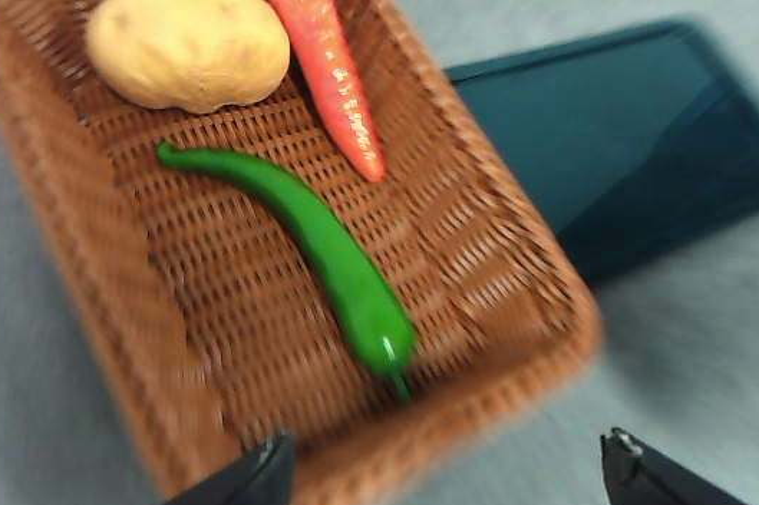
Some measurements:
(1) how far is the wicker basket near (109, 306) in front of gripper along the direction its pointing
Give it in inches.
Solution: 4.7
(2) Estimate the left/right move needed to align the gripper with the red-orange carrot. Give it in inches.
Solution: 2.4 to the left
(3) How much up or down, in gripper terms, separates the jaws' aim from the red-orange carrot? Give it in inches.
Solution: 2.8 up
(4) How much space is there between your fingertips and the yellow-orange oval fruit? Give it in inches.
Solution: 10.4
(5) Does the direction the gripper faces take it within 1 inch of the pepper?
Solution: No
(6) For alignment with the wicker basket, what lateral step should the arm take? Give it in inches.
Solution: 5.1 to the left
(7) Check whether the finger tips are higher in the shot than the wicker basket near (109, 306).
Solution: No
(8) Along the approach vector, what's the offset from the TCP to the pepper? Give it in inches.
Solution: 7.3
